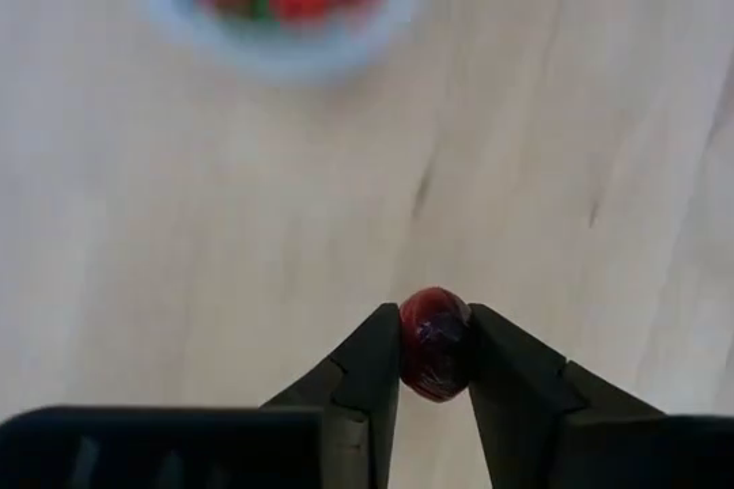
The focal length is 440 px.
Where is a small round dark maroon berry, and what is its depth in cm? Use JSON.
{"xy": [432, 341], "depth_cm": 10.0}
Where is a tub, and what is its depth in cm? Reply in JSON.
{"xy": [280, 30], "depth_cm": 20.2}
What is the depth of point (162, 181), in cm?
20.7
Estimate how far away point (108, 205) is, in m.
0.21
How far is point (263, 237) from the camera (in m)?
0.21
